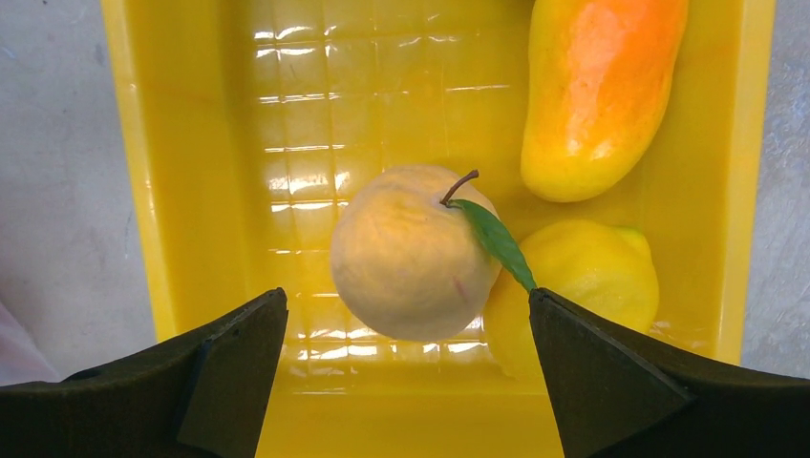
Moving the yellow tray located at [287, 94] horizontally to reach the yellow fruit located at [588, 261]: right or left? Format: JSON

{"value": "right"}

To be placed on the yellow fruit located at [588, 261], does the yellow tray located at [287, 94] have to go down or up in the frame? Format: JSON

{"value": "down"}

